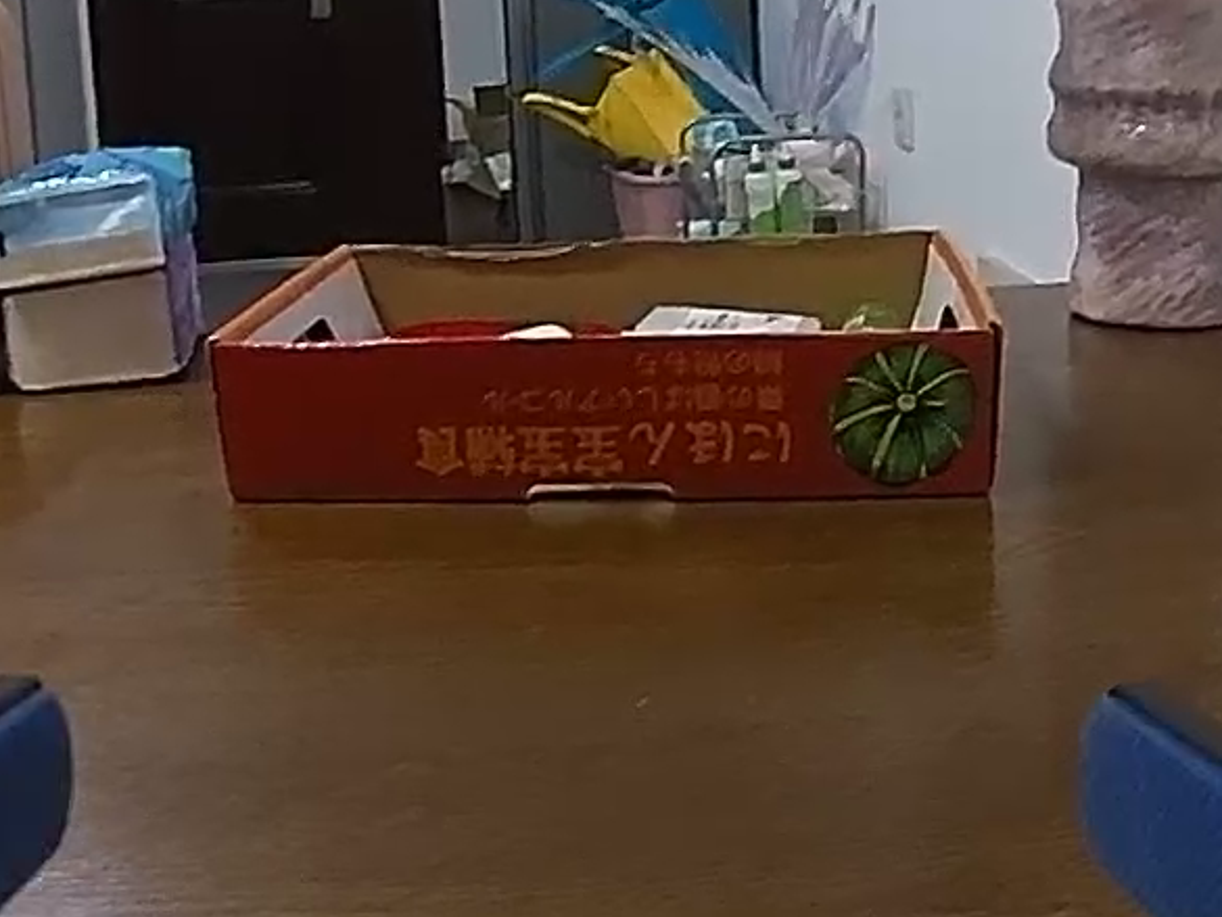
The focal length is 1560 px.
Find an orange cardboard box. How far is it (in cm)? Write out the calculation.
Pixel: (326, 400)
Opposite edges: (212, 381), (999, 362)
Span in the image = sqrt((999 - 212)^2 + (381 - 362)^2) = 787 px
True span ≈ 32.2 cm
Depth = focal length * true span / span in the image = 1560 * 32.2 / 787 = 63.8 cm
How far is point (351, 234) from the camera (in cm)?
523.7
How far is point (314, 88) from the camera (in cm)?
511.9
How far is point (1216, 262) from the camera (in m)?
0.862
